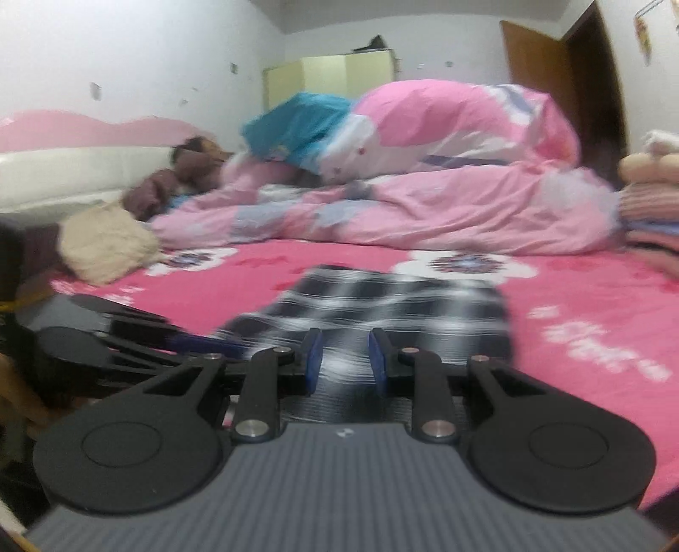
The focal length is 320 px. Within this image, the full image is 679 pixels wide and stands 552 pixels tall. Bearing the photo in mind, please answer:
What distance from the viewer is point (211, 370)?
0.263 feet

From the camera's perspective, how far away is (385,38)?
104.24 inches

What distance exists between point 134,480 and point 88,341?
0.14 m

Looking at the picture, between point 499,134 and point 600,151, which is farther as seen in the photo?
point 600,151

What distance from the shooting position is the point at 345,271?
382 mm

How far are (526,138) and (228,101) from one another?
2.18 m

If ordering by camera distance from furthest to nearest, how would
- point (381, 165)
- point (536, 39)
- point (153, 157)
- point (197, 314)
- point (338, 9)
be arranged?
point (338, 9), point (536, 39), point (153, 157), point (381, 165), point (197, 314)

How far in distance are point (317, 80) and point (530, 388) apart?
295.5 centimetres

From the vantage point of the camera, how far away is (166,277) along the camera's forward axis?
0.58 meters

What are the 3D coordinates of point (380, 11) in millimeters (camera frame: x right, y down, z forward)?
(366, -2638, 2544)

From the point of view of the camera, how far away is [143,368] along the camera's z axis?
13.1 cm

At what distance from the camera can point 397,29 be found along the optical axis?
8.448 ft

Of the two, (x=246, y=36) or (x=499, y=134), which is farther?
(x=246, y=36)

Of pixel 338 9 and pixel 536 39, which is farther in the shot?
pixel 338 9

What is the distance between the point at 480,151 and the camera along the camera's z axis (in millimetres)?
754

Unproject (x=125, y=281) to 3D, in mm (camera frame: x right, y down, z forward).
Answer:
(-461, 38, 552)

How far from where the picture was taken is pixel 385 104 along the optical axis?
2.832 feet

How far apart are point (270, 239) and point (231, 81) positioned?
195.3cm

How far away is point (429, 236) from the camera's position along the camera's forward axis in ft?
2.17

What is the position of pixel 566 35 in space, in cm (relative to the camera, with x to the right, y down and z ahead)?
(207.9, -214.7, 182.9)

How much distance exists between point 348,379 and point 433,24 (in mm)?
3479

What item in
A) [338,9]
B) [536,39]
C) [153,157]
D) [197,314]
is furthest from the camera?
[338,9]

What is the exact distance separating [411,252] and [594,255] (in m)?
0.42
